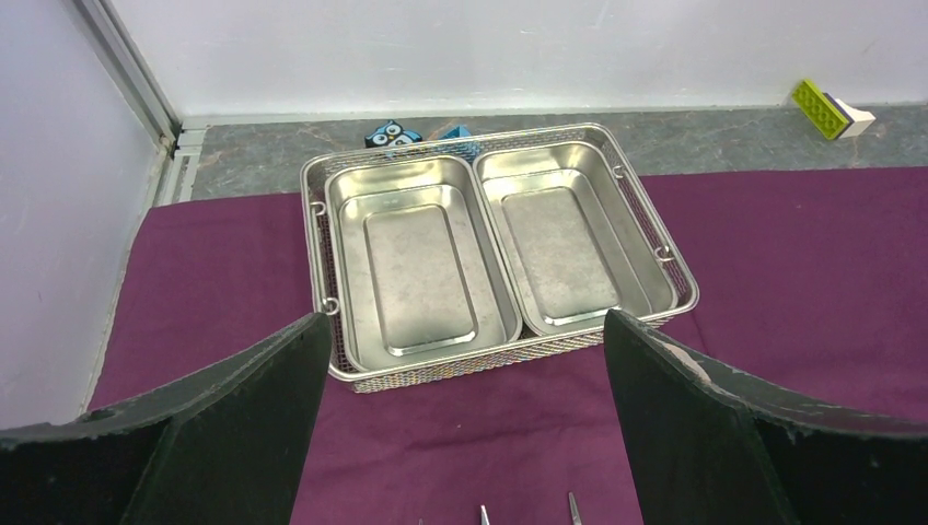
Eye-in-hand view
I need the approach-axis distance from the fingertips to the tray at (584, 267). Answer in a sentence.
The fingertips would draw level with the tray at (584, 267) after a forward move of 245 mm.
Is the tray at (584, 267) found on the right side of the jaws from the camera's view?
Yes
